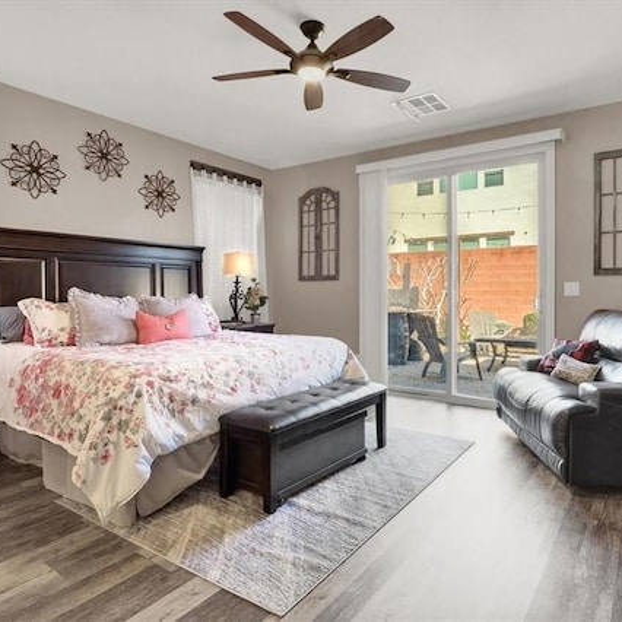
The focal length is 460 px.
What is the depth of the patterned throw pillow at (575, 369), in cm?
329.5
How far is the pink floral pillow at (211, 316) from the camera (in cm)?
416.0
